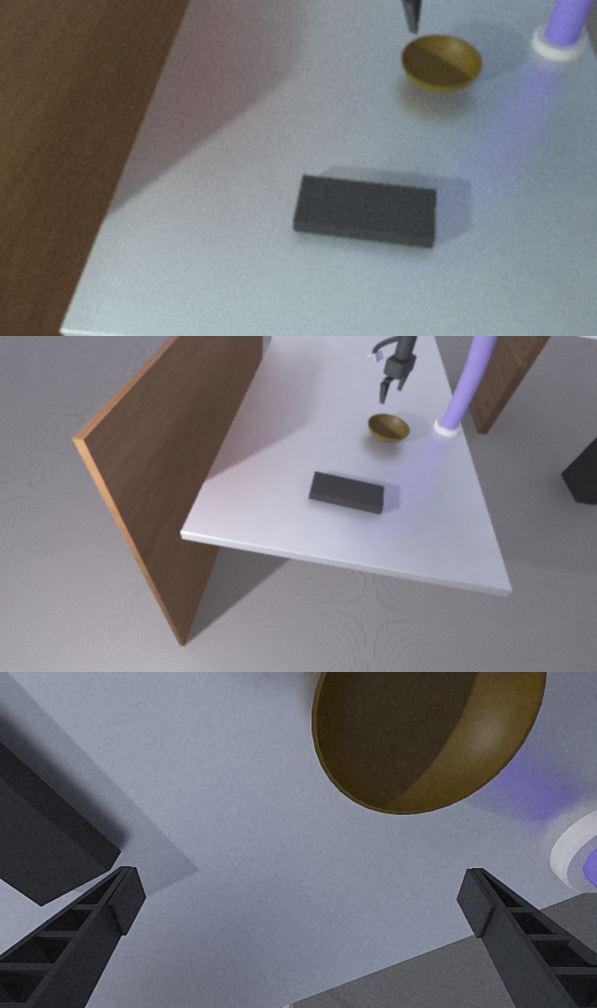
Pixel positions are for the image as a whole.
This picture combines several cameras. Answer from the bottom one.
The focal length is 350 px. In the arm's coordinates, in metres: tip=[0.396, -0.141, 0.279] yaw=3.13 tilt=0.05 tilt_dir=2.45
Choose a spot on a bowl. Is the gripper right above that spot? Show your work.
Bowl: pixel (421, 733)
Spot straight below the gripper: (290, 704)
Gap right in the image: about 0.094 m
Gap up in the image: about -0.021 m
Image right, in the arm's axes = (cos(yaw), sin(yaw)) = (cos(3.13), sin(3.13)) = (-1.000, 0.012)
Image up, in the arm's axes = (-sin(yaw), cos(yaw)) = (-0.012, -1.000)
Move = gap right * image right + gap up * image up = 0.094 * (-1.000, 0.012) + (-0.021) * (-0.012, -1.000) = (-0.094, 0.022) m
New position = tip + move = (0.396, -0.141) + (-0.094, 0.022) = (0.302, -0.119) m
Length of the move = sqrt((-0.094)^2 + 0.022^2) = 0.097 m
Lined up (within 0.02 m)? 0.097 >= 0.02, so no
